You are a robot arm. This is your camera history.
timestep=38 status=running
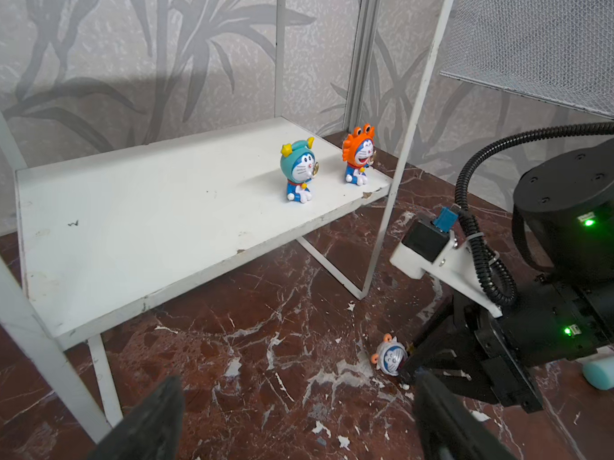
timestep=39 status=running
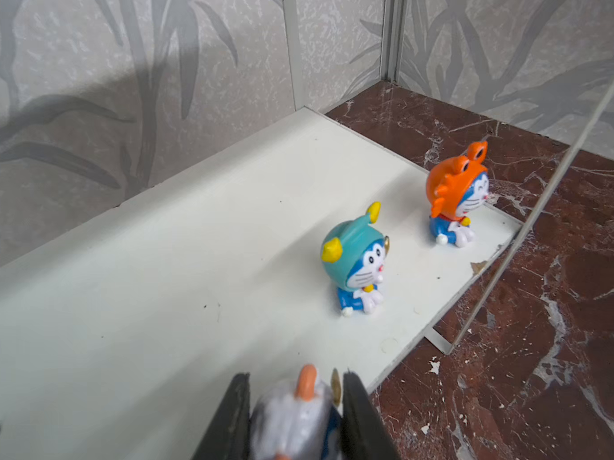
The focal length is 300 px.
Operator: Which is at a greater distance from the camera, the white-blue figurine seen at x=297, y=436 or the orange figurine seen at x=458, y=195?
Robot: orange figurine
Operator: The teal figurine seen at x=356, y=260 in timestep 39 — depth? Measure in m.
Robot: 0.121
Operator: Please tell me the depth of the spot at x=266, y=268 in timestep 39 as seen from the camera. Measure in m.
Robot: 0.169
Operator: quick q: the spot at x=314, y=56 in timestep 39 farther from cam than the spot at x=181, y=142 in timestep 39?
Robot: Yes
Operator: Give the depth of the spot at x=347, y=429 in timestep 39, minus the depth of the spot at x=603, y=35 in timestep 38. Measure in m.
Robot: -0.376
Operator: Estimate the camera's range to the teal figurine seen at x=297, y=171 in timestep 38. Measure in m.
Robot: 0.238
